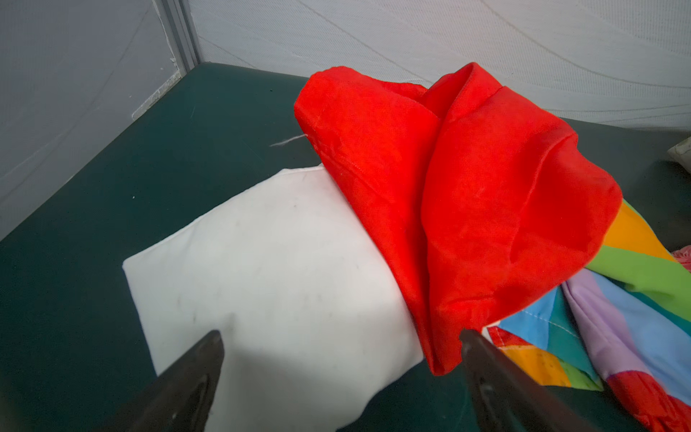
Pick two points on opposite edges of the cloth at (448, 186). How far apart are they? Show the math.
True span: about 12.9 cm
Opposite edges: (367, 230), (566, 123)
Apparent span = sqrt((566 - 367)^2 + (230 - 123)^2) = 226 px
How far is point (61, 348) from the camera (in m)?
0.141
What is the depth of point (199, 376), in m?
0.080
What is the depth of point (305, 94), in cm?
14.7
